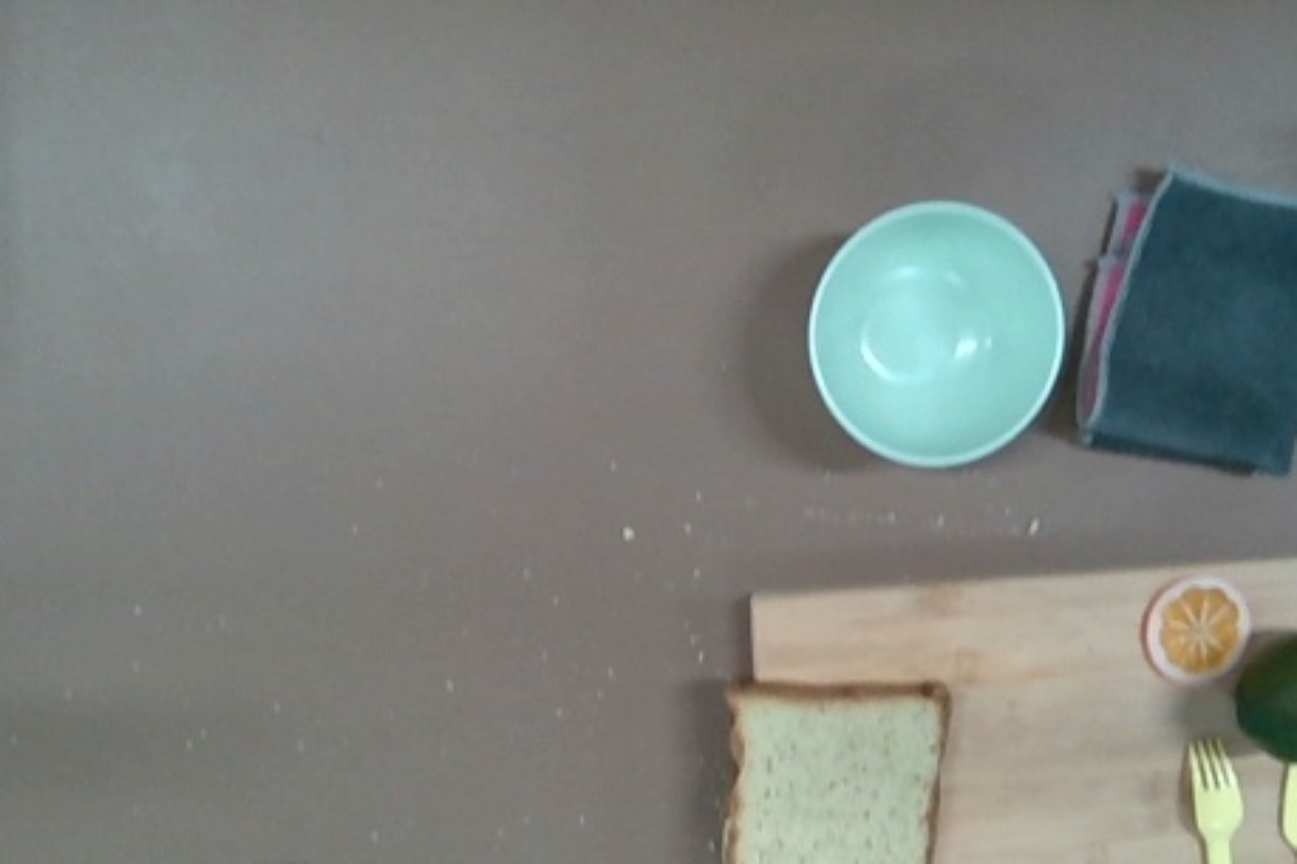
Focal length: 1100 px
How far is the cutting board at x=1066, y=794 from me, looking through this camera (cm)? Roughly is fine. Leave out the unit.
58
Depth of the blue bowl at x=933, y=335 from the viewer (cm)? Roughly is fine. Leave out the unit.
54
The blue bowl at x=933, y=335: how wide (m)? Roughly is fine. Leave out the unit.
0.12
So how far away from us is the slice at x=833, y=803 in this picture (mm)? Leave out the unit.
558
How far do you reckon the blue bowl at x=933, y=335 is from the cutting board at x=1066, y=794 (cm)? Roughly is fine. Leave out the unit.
25
